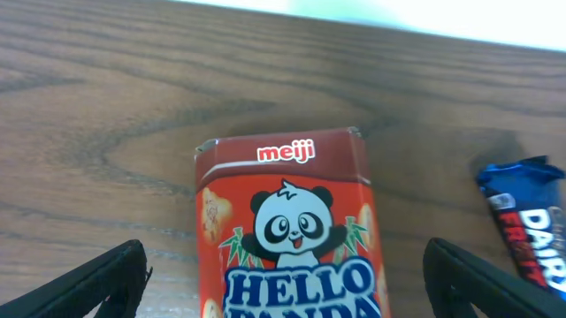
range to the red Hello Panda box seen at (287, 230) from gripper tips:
1.6 cm.
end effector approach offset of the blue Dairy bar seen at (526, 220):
4.3 cm.
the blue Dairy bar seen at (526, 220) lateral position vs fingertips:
Right by 12.0 cm.
